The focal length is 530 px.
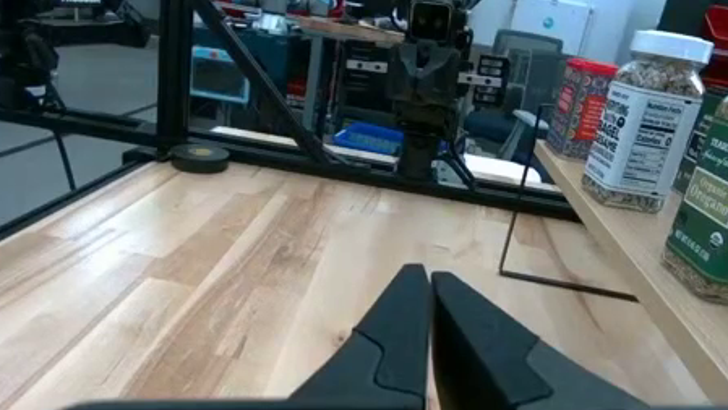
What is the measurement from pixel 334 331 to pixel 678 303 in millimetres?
259

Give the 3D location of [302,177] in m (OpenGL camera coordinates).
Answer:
(-0.087, 0.039, -0.752)

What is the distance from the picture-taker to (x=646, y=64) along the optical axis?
0.307 meters

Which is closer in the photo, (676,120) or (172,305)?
(676,120)

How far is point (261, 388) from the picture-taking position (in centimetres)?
34.5

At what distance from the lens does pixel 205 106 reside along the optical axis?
275.5 centimetres

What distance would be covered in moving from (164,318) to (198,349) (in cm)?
4.7

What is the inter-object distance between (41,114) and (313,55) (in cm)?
198.3

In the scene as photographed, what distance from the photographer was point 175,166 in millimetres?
714

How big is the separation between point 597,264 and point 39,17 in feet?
2.770

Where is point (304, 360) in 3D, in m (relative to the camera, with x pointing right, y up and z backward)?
(-0.043, -0.111, -0.378)

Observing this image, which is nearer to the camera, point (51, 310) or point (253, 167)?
point (51, 310)

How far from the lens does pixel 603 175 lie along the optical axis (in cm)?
33.1

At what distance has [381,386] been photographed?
0.200 ft

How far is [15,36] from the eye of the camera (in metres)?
0.741

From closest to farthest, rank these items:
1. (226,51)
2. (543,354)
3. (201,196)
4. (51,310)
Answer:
(543,354)
(51,310)
(201,196)
(226,51)

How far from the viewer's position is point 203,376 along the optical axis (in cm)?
34.7

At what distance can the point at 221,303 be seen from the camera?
1.407 ft

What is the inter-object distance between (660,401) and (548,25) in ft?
15.684

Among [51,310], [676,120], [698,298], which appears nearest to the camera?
[698,298]

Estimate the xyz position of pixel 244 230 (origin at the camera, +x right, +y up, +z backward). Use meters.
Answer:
(-0.127, -0.028, -0.563)

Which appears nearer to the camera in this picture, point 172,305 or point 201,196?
point 172,305

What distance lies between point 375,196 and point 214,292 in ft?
1.066
